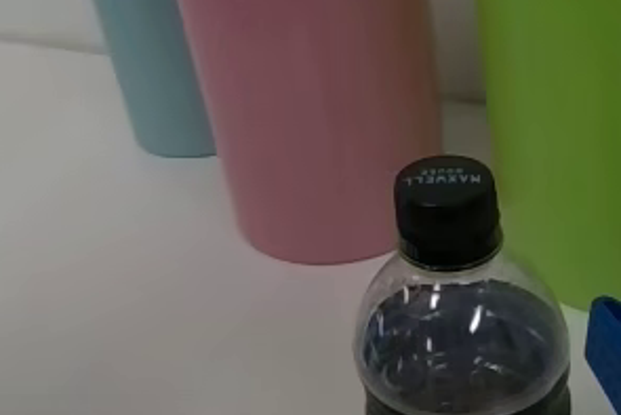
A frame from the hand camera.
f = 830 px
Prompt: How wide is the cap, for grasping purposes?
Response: 0.029 meters.

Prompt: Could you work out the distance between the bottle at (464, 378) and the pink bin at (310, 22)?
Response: 0.249 meters.

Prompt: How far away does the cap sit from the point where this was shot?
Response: 0.235 meters.

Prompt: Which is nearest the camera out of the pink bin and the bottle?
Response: The bottle.

